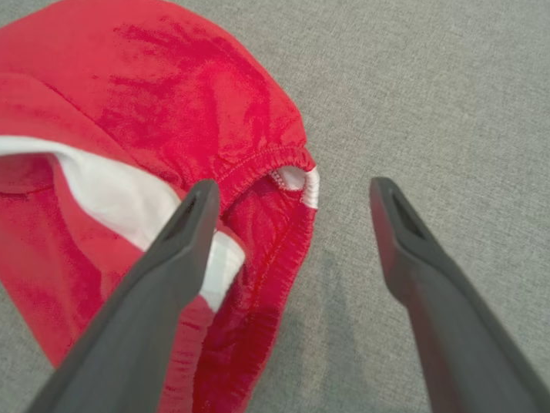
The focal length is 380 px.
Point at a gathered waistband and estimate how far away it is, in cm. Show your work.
Position in the image: (259, 161)
Endpoints: (216, 178), (319, 177)
Size in the image = sqrt((319 - 216)^2 + (178 - 177)^2) = 103 px
Actual size: about 4.9 cm
Depth = focal length * actual size / size in the image = 380 * 4.9 / 103 = 18.1 cm
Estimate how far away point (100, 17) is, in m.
0.18
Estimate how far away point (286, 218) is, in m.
0.20
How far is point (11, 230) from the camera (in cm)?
15.8
